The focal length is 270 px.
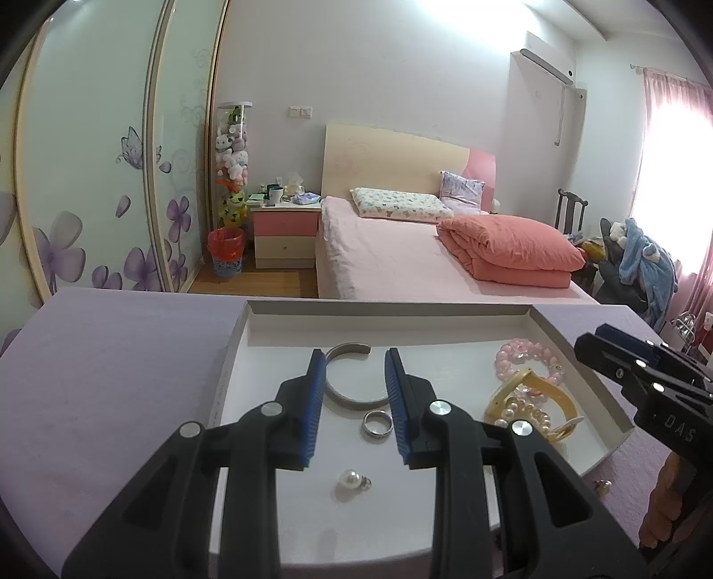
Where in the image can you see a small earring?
[602,484]

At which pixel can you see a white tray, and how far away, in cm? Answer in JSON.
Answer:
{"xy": [388, 309], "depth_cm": 26.3}

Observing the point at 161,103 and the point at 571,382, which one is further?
the point at 161,103

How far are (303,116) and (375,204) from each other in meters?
0.901

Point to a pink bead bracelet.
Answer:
[528,356]

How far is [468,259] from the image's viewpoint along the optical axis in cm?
122.8

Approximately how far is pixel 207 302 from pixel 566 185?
11.422ft

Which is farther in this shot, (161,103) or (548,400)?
(161,103)

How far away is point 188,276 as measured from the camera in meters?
1.572

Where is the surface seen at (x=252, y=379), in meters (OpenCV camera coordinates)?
(-0.082, 0.070, 0.199)

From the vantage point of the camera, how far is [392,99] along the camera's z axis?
67.75 inches

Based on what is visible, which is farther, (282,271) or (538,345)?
(282,271)

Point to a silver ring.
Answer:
(378, 424)

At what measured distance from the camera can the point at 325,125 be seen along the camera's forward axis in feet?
5.791

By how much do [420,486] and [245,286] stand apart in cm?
172.8

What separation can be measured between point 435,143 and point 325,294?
1.544 metres

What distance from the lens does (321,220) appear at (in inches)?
68.66

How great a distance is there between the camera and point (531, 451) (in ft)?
0.178

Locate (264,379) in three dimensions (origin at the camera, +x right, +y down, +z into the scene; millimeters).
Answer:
(-73, 71, 203)

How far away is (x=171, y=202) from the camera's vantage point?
123.9 centimetres

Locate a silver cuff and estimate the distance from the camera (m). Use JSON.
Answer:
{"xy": [352, 403], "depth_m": 0.186}

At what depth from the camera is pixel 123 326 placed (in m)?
0.219

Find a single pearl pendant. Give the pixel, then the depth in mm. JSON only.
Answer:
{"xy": [352, 480], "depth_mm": 139}
